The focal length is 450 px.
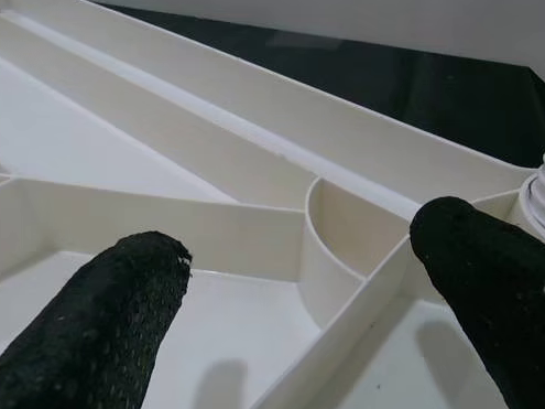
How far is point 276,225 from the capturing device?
0.554 feet

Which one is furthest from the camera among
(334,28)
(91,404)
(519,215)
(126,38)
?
(334,28)

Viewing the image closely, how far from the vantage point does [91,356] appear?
63 millimetres

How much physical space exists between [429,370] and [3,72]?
404mm

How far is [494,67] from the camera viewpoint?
335 millimetres

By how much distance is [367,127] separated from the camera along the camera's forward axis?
0.665 ft

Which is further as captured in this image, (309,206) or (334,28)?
(334,28)

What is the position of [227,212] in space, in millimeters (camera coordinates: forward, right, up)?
(171, -17, -3)

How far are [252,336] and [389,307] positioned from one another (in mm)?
50

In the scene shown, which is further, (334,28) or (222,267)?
(334,28)

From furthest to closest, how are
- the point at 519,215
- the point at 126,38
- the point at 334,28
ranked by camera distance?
the point at 334,28 → the point at 126,38 → the point at 519,215

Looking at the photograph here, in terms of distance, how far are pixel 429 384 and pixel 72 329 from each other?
116mm

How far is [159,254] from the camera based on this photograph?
0.091 meters

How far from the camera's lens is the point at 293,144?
23.6cm

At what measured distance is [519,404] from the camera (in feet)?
0.229

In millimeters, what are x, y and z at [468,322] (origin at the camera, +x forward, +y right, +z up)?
(84, 37, -22)

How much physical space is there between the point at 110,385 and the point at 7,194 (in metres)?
0.139

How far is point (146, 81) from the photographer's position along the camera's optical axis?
0.278m

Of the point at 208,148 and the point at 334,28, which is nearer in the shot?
the point at 208,148

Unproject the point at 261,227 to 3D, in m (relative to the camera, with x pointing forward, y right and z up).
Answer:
(0.171, -0.004, -0.009)

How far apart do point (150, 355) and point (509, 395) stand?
0.203ft

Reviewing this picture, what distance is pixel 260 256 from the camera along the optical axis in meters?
0.177

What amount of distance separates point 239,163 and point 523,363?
0.554ft
